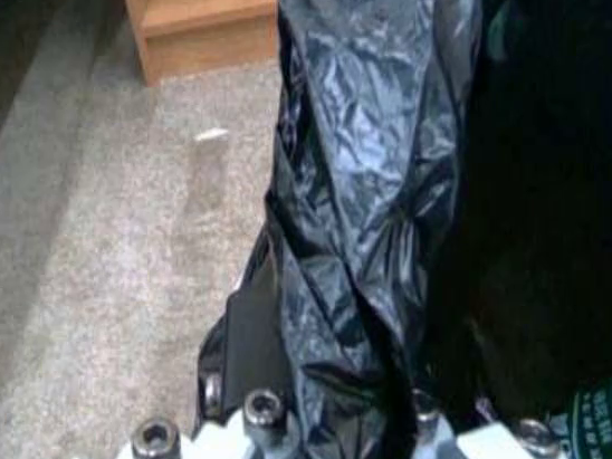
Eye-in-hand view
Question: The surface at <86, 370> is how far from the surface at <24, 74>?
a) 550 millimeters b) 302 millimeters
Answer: a)

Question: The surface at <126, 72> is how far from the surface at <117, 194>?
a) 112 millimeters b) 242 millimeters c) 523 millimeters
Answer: b)

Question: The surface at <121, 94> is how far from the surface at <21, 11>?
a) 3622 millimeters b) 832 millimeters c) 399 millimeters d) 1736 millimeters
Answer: c)

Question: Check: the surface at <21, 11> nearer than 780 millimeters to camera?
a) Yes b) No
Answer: b)

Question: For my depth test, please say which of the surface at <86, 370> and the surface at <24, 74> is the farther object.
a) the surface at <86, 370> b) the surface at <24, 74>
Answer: b)

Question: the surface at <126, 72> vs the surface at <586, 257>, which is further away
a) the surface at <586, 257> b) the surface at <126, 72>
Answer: b)

